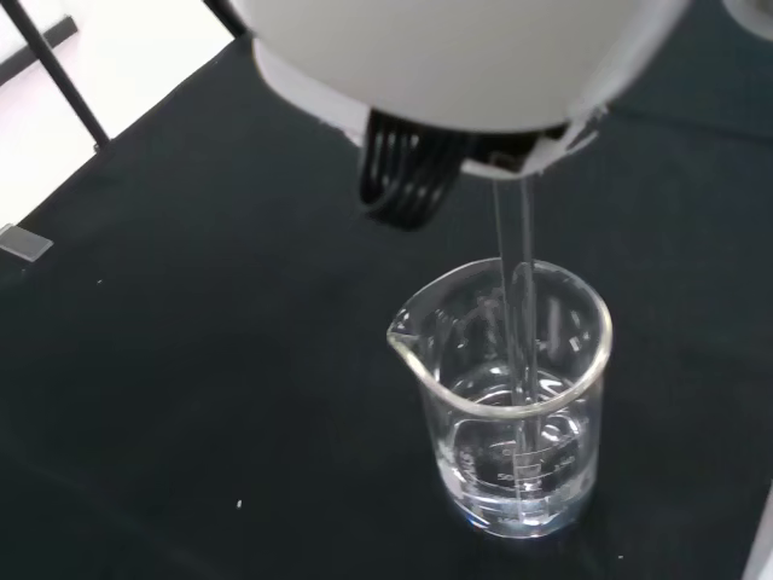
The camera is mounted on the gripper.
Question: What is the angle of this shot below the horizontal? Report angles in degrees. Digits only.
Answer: 48

